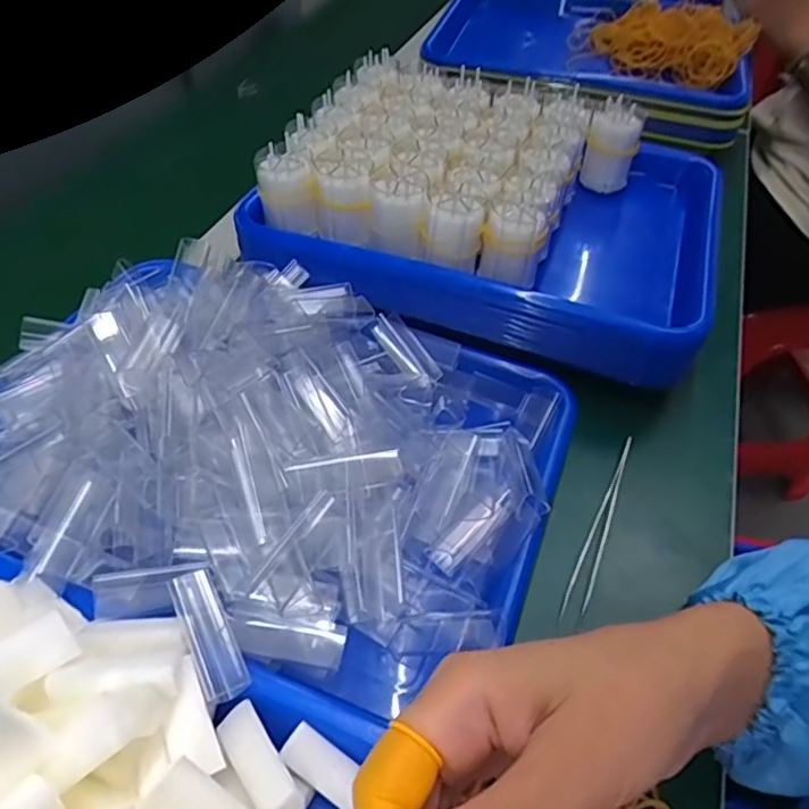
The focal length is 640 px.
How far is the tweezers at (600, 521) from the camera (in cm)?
37.7
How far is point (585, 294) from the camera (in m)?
0.454
